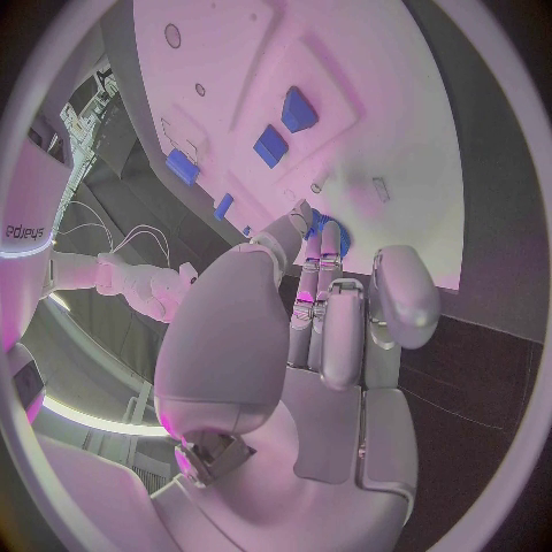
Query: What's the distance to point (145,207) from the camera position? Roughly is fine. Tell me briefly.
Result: I'd say 1.00 m.
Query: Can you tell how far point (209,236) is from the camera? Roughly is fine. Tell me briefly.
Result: Point (209,236) sits about 1.35 m away.
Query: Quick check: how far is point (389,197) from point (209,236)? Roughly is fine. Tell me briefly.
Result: It comes to 1.47 m.
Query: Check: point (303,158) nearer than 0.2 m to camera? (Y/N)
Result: Y.
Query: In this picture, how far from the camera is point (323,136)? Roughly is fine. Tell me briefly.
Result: Somewhere near 0.09 m.
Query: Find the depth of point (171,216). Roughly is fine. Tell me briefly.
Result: Roughly 1.15 m from the viewpoint.
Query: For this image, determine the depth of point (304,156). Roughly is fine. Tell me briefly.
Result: Somewhere near 0.11 m.
